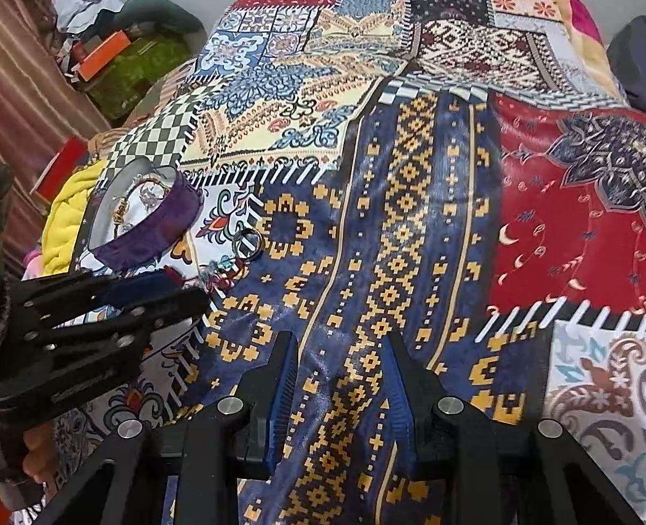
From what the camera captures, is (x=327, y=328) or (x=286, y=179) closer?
(x=327, y=328)

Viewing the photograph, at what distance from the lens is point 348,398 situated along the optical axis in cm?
14.5

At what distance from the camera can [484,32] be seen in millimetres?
368

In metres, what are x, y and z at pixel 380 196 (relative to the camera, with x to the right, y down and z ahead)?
(0.032, -0.037, 0.182)

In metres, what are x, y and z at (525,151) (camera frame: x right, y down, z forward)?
(0.113, -0.062, 0.155)

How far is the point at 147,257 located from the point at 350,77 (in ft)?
0.706

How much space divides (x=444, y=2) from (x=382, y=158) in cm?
44.9

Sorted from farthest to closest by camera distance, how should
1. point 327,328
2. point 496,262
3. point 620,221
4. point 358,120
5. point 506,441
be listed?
point 358,120 > point 327,328 > point 496,262 > point 620,221 > point 506,441

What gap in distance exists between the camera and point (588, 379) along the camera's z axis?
73mm

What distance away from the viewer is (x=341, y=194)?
19.3cm

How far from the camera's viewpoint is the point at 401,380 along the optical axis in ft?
0.290

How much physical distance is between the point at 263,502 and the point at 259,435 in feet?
0.276

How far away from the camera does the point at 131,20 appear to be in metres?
1.046

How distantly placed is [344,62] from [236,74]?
0.115m

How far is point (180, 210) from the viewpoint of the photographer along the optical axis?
0.753 feet

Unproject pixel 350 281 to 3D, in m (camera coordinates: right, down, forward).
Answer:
(0.015, 0.010, 0.181)

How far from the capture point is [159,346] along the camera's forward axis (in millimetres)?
190

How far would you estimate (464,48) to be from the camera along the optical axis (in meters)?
0.371

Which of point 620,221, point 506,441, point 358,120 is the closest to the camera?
point 506,441

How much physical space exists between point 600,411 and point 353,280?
13.6 centimetres

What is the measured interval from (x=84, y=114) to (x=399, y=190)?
75.81 inches

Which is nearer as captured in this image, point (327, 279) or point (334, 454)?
point (334, 454)

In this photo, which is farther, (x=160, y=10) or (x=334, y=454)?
(x=160, y=10)
